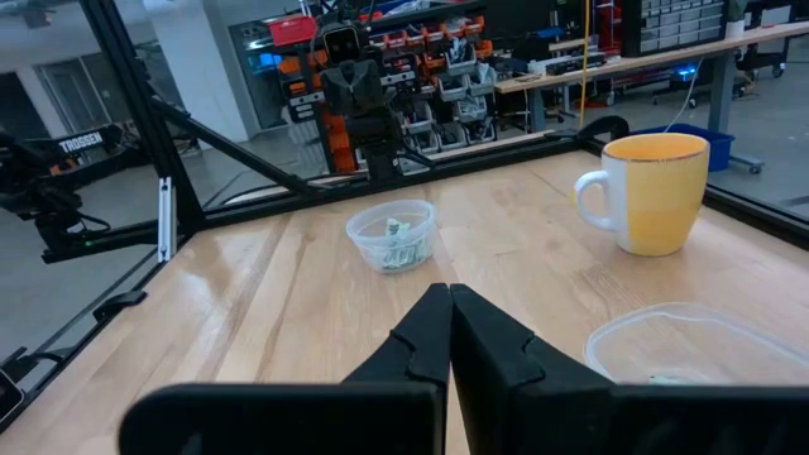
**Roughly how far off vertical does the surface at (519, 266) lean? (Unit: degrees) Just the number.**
90

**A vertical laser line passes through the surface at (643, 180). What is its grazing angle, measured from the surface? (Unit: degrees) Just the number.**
3

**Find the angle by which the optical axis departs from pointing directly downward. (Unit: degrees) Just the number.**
65

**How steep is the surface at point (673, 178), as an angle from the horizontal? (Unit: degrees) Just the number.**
87

